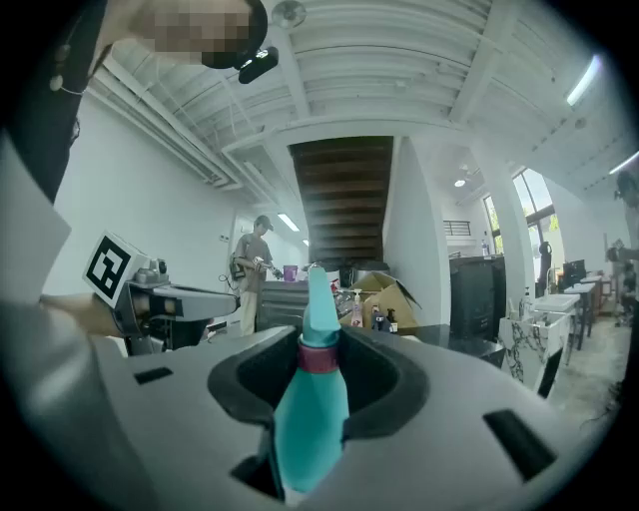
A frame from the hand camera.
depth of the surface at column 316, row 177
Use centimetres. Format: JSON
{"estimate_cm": 190.6}

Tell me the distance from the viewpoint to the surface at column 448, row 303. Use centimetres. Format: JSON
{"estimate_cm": 95.1}

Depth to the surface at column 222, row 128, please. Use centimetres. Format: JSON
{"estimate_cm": 127.6}

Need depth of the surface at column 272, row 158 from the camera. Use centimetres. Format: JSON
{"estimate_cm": 167.2}

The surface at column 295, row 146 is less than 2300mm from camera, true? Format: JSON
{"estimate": true}

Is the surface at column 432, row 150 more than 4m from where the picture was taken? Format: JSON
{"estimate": false}

